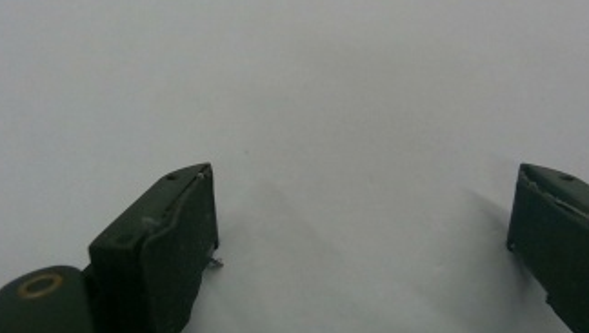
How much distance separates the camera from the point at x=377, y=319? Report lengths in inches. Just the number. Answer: 3.9
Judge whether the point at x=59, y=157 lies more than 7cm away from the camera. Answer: Yep
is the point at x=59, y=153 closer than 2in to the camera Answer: Nope
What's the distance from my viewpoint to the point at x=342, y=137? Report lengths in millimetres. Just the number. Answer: 123
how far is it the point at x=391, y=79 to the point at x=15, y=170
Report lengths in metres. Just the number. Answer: 0.121
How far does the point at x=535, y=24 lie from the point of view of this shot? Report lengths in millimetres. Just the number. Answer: 139
